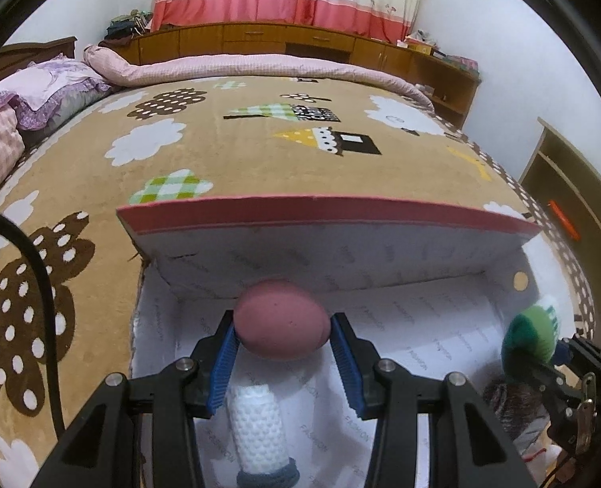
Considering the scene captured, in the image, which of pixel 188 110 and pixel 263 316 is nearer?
pixel 263 316

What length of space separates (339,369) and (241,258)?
0.220 ft

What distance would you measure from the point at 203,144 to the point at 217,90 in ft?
1.242

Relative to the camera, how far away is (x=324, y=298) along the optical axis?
0.160 metres

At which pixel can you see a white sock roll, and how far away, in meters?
(259,429), 0.085 meters

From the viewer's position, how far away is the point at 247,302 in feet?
0.322

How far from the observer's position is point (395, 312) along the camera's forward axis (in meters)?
0.161

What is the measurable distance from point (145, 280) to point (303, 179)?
9.10 inches

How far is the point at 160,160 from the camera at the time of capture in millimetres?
299

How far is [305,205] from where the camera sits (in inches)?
3.45

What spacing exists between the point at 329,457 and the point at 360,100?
76.8cm

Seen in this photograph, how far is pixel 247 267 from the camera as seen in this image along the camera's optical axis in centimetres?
11.9

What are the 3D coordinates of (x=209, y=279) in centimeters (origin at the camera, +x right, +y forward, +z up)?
(-4.9, 12.4, -1.9)

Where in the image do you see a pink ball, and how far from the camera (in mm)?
[281,320], 96 mm

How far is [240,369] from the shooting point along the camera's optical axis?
0.408ft

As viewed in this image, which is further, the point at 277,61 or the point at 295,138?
the point at 277,61

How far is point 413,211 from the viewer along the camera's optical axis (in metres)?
0.100

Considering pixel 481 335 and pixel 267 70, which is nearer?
pixel 481 335

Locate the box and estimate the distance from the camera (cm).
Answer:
(333, 222), 9.8 cm

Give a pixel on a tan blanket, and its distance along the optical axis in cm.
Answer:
[213,150], 32.3 cm

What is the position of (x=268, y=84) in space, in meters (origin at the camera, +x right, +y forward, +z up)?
(-0.089, 0.639, 0.495)
